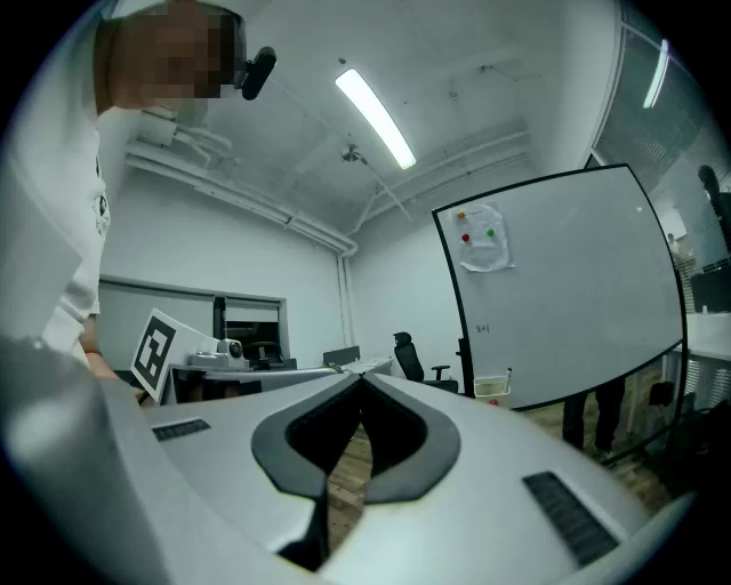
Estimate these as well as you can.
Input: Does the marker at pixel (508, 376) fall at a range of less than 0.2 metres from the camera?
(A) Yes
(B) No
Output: (B) No
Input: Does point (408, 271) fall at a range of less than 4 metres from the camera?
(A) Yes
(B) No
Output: (A) Yes
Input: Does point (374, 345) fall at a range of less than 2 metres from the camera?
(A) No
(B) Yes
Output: (A) No
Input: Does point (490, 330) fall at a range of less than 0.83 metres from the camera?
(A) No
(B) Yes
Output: (B) Yes
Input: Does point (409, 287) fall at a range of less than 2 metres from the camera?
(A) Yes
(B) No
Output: (B) No
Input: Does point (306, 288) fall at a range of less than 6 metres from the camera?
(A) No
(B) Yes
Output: (B) Yes
